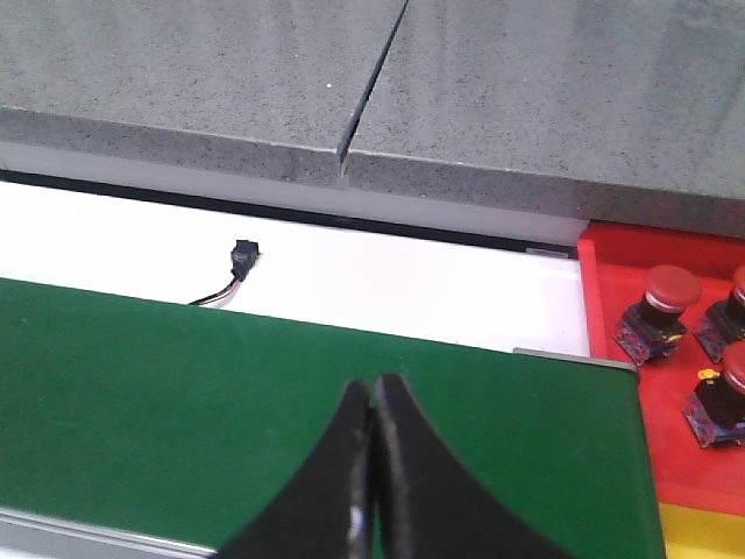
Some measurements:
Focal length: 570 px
Straight-line range from the fingertips to the red button near (673, 285): 35.3 centimeters.
Depth aside, aligning with the red tray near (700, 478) needs a move of 21.5 centimeters to the right and 19.5 centimeters down.
The distance from the camera to the red tray is 38.3 centimeters.
